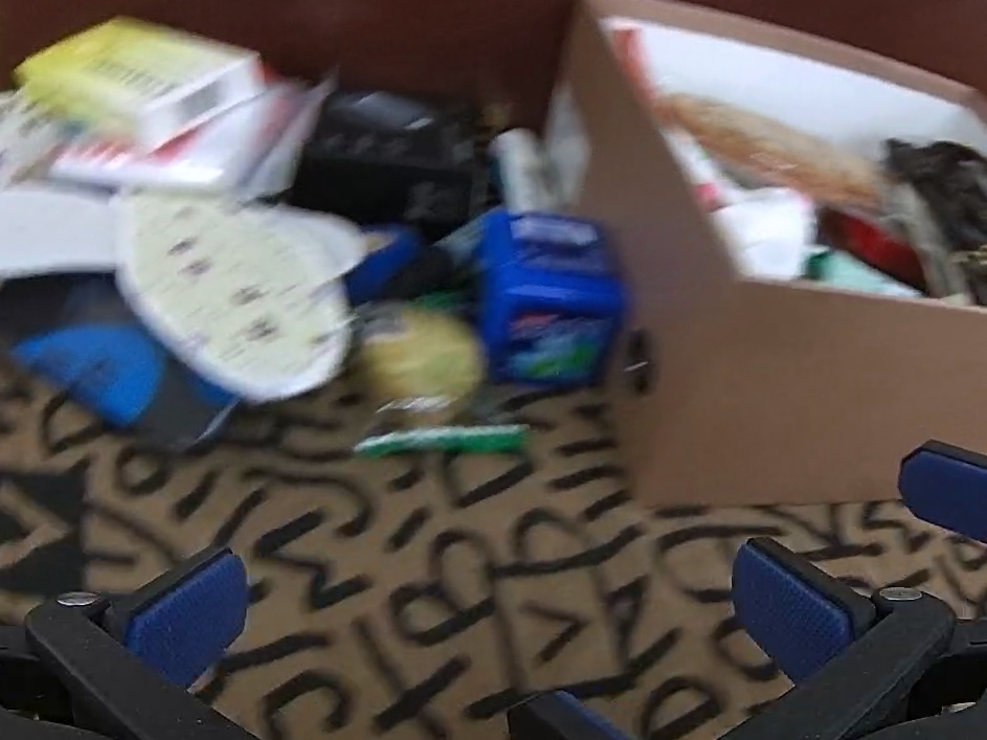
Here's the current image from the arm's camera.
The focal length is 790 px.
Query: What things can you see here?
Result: There is an open brown box with assorted items inside, a blue container, a yellow and white box, a black box-like object, a pale oval piece with dark marks, a yellowish packet with a green edge, and parts of a black and blue gripper.
Query: Give me the range from the camera to the blue box located at column 551, row 298. Give it in cm.
Result: 30.8
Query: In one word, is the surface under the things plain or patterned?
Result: Patterned
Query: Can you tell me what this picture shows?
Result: A blurry view from a gripper shows a jumble of small packages and other items beside an open brown box, all on a patterned surface.
